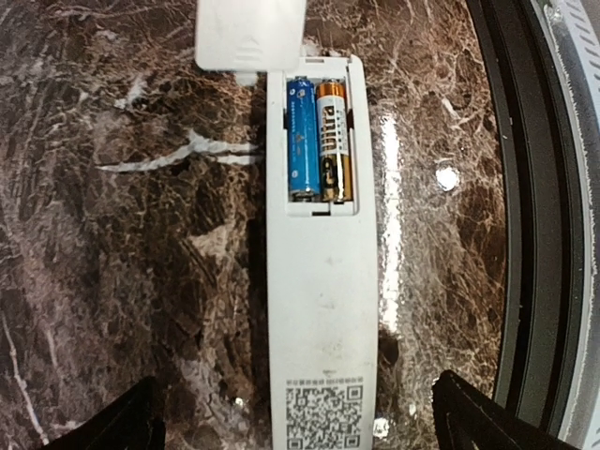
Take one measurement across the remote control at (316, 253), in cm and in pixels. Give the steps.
True span ≈ 3.4 cm
Edges: (267, 254), (377, 252)
Span in the image = √((377 - 267)² + (254 - 252)²) = 110 px
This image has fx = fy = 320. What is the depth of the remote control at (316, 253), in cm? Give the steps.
Depth = focal length · true span / span in the image = 320 · 3.4 / 110 = 9.9 cm
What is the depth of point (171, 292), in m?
0.118
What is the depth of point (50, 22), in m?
0.131
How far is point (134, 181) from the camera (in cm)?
12.2
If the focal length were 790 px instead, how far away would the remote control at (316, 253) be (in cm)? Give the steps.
Depth = focal length · true span / span in the image = 790 · 3.4 / 110 = 24.4 cm
